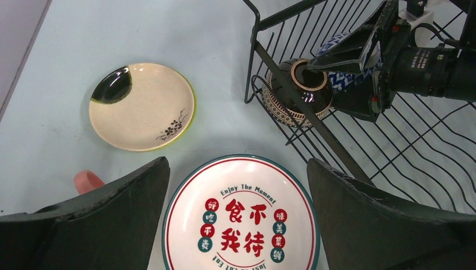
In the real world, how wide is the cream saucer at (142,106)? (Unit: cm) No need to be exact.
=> To fit around the cream saucer at (142,106), the fingers should spread 16 cm.
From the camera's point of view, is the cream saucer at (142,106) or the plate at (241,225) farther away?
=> Between the plate at (241,225) and the cream saucer at (142,106), the object deeper in the scene is the cream saucer.
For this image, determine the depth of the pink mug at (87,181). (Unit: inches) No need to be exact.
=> Measured from the camera, the pink mug at (87,181) is 10 in away.
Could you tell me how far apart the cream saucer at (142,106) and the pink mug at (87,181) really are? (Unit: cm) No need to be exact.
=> Between the cream saucer at (142,106) and the pink mug at (87,181), the distance is 16 cm.
